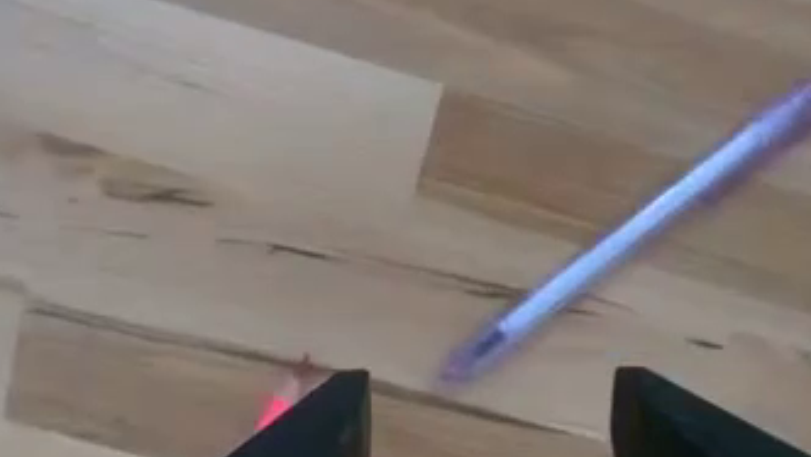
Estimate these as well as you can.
What is the depth gap between the gripper fingertips and the slim pale stick, along the approach direction only? Use centimeters. No need to be exact. Leave out the unit.
12
How far is the slim pale stick displaced sideways from the gripper fingers? Use centimeters. No need to be exact. Leave out the unit. Use signs: + is right.
+6
